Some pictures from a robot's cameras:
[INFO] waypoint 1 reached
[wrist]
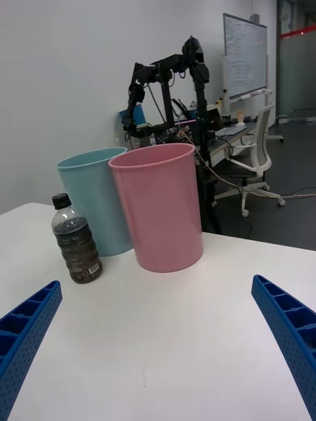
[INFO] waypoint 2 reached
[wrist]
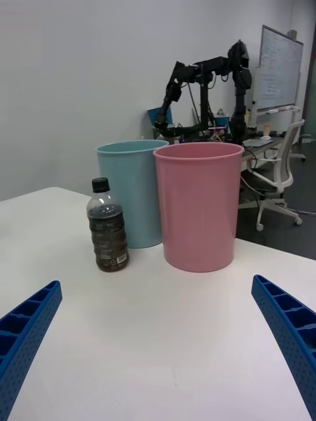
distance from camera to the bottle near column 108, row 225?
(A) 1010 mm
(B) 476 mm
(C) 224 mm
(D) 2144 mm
B
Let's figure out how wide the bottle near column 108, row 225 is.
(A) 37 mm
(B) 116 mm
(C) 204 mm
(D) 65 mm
D
